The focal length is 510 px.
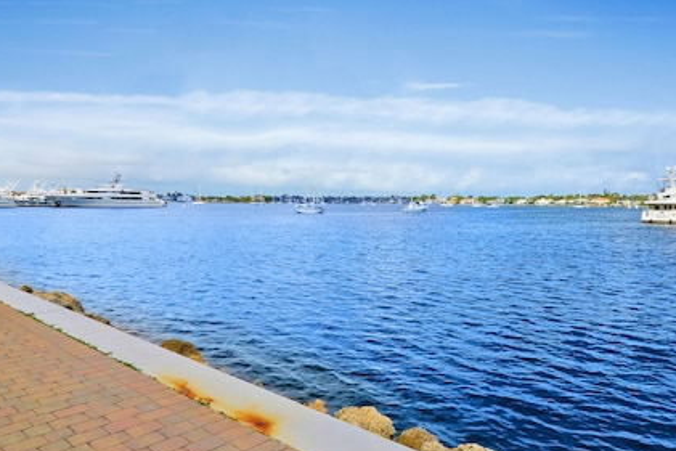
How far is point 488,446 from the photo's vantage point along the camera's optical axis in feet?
28.0

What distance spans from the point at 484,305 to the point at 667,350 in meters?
6.22

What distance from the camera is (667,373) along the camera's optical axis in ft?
41.1

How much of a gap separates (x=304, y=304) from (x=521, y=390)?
32.4 ft

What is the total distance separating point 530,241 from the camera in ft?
173

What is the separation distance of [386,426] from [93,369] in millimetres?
4122

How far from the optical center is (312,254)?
125ft

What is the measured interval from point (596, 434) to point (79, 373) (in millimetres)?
8341

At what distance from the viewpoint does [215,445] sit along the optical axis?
16.2ft

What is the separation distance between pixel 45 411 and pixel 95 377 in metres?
1.14

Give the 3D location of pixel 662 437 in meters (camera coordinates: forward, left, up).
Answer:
(9.21, -5.35, -3.53)

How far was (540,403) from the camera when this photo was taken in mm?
10428

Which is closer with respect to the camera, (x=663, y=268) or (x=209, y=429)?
(x=209, y=429)

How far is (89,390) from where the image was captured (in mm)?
6146

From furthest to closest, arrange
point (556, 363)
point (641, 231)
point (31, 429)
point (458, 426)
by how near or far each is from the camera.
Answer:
point (641, 231) > point (556, 363) > point (458, 426) > point (31, 429)

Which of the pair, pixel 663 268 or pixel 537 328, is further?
pixel 663 268

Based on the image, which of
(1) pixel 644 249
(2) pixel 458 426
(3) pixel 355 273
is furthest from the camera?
(1) pixel 644 249

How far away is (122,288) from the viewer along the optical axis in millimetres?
22125

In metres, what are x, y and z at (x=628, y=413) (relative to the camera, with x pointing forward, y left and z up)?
(10.16, -5.33, -3.48)

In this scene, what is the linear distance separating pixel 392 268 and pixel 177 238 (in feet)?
99.0

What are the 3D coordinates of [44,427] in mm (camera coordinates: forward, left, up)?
(5089, 3034, -2091)

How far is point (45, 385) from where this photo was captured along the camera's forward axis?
6.24 meters

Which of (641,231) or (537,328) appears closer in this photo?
(537,328)
